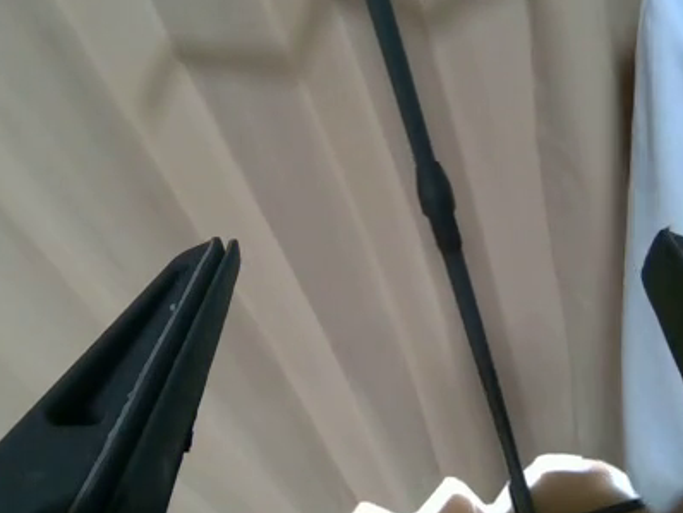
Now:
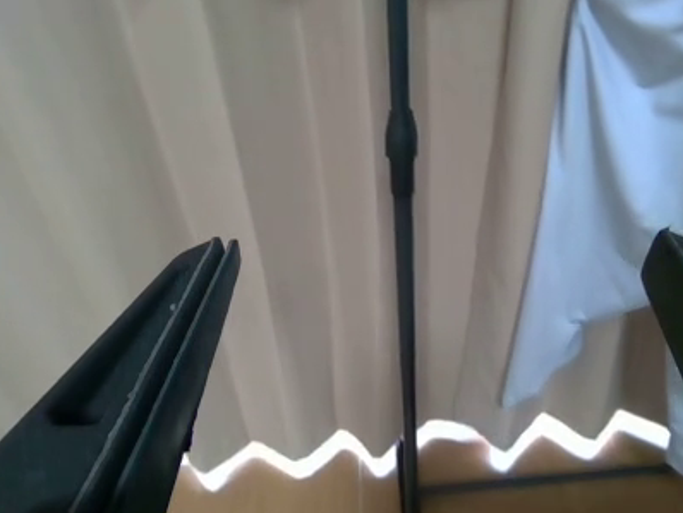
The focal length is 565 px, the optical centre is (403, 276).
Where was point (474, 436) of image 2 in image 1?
[593, 464]
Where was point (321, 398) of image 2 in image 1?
[419, 448]
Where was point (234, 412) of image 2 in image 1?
[333, 474]
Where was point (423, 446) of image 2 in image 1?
[536, 482]
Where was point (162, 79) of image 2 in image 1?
[191, 183]
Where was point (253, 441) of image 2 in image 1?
[361, 502]
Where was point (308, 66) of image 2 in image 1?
[327, 133]
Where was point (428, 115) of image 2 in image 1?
[462, 149]
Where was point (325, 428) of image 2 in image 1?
[429, 477]
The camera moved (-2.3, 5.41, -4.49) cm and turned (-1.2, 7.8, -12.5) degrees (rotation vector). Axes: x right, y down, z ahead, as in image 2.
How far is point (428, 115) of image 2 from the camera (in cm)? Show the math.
Match in image 1: (462, 149)
Lens distortion: small
With the camera's turn undone = (462, 149) rotated by (1.2, -7.8, 12.5) degrees = (413, 145)
Disparity in y = 145 - 115 = 30 px
Pixels from centre = 145 - 276 = -131 px
Depth = (focal length × move down - pixels from centre × move ahead) / disparity = (565 × 5.41 - (-131) × (-4.49)) / 30 = (3056.65 - 588.19) / 30 = 2468.46 / 30 = 82.3 cm
